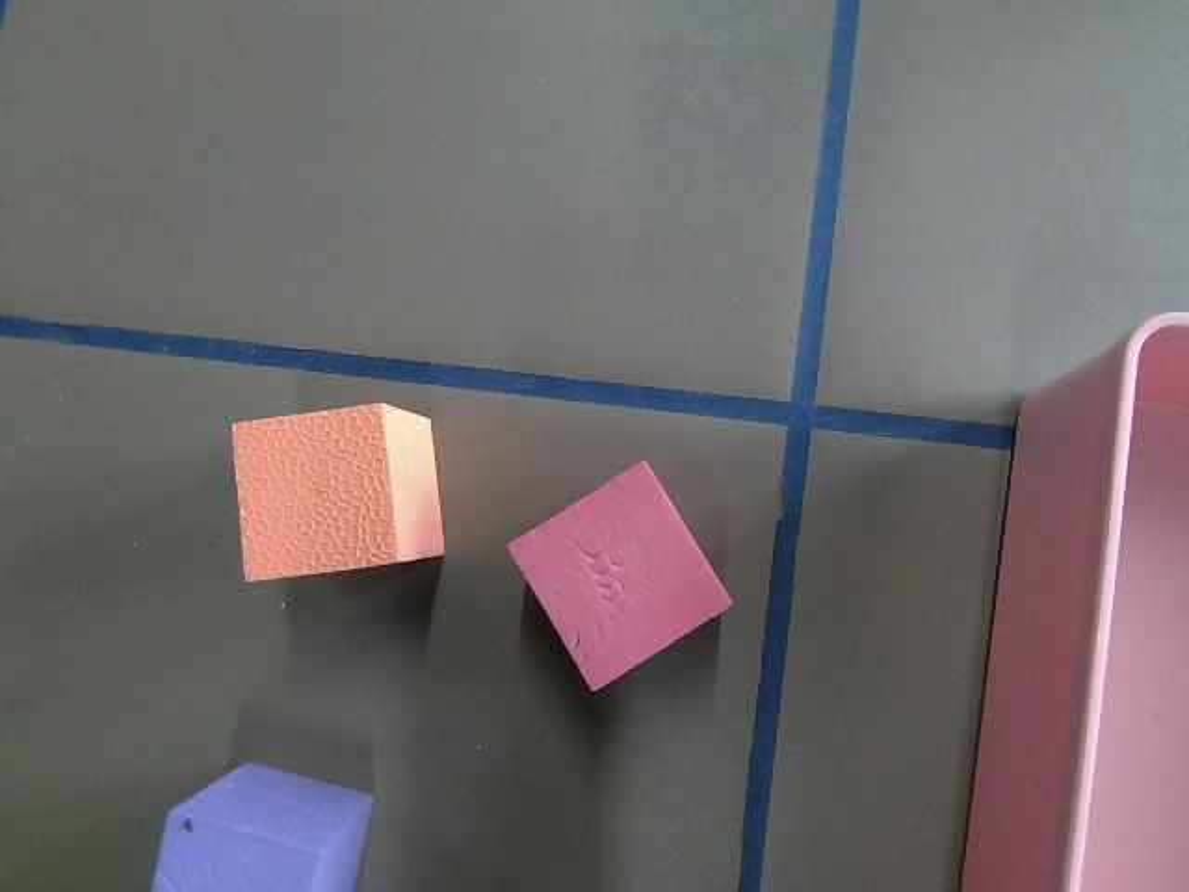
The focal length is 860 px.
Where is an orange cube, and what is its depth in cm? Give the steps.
Pixel: (337, 484)
Opposite edges: (239, 502), (436, 477)
Size in pixels = sqrt((436 - 239)**2 + (502 - 477)**2) = 199 px
True size ~ 7.9 cm
Distance from the camera = focal length * true size / size in pixels = 860 * 7.9 / 199 = 34.1 cm
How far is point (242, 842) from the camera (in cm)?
31.9
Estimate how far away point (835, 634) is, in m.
0.358
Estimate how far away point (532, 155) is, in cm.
38.3
